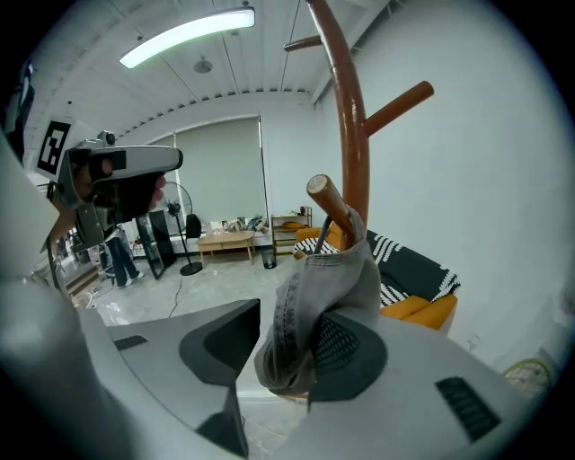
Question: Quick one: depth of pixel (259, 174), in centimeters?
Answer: 236.3 cm

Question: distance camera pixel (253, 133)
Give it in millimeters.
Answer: 2120 mm

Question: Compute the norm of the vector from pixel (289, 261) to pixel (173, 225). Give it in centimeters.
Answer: 233.5 cm

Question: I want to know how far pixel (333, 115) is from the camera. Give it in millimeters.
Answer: 1569 mm

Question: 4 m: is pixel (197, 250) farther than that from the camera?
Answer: no

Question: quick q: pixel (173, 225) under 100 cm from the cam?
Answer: no

